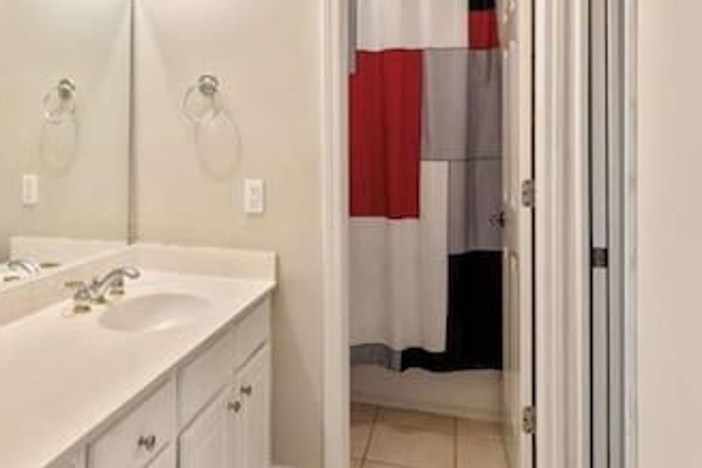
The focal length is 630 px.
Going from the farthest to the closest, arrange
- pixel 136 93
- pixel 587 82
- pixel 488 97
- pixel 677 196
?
pixel 488 97 → pixel 136 93 → pixel 587 82 → pixel 677 196

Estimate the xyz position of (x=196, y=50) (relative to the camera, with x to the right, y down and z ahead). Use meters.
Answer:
(-0.57, -0.67, 2.20)

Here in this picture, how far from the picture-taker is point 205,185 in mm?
2261

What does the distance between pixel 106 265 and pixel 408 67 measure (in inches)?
62.7

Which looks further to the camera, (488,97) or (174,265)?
(488,97)

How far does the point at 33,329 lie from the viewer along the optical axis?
1582 millimetres

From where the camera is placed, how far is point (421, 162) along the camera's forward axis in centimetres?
296

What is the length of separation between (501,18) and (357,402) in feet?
6.21

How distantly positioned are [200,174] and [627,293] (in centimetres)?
142

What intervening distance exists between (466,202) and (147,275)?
1.49 metres

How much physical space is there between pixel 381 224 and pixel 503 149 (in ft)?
2.05

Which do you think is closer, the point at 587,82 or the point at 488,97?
the point at 587,82

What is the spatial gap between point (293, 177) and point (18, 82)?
96 cm

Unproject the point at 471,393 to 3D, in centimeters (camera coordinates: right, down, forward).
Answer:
(51, 71, 318)

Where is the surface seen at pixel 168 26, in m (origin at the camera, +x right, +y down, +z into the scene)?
(-0.68, -0.77, 2.21)

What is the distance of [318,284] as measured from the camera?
7.39 feet

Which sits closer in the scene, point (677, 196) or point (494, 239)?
point (677, 196)

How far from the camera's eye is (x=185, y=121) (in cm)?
224

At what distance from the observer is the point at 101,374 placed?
130cm

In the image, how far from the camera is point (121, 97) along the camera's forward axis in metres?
2.19

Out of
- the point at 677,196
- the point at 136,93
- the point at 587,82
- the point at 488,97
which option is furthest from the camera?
the point at 488,97

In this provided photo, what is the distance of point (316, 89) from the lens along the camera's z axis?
2.15 metres

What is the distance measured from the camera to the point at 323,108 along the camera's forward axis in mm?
2138
